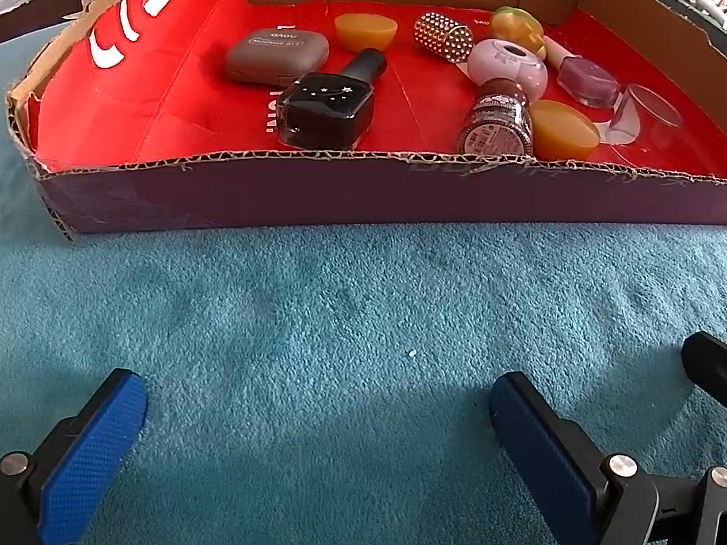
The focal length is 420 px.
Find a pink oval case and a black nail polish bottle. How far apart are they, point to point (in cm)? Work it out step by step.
Pink oval case: at (507, 65), depth ≈ 18.0 cm
Black nail polish bottle: at (330, 109), depth ≈ 15.2 cm
Offset across the image ≈ 10.0 cm
Depth offset = 18.0 - 15.2 = 2.8 cm
Total distance = sqrt(offset across the image^2 + depth offset^2) = sqrt(10.0^2 + 2.8^2) = 10.4 cm
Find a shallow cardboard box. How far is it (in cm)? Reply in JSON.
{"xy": [387, 190], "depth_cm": 12.0}
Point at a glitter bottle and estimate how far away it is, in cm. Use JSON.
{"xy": [499, 126], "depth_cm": 14.0}
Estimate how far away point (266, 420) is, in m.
0.103
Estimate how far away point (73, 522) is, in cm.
6.0
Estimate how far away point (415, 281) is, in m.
0.131
